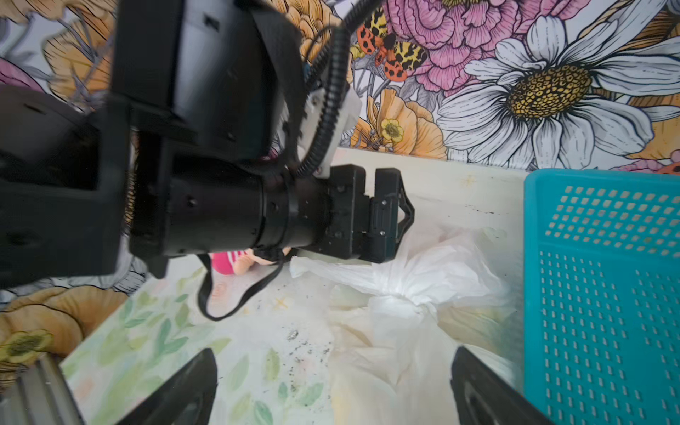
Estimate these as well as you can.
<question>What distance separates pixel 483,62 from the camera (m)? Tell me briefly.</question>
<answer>In this image, the depth of pixel 483,62 is roughly 0.417 meters.</answer>
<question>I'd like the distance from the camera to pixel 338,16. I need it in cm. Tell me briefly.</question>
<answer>Pixel 338,16 appears at a camera distance of 49.0 centimeters.</answer>
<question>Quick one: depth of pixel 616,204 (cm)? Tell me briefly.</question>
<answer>The camera is separated from pixel 616,204 by 30.5 centimeters.</answer>
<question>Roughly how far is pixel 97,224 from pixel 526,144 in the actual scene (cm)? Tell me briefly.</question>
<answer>Measured point to point, pixel 97,224 and pixel 526,144 are 61.4 centimeters apart.</answer>
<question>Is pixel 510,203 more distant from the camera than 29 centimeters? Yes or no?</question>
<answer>yes</answer>
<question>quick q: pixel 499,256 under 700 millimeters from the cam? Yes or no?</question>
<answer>yes</answer>
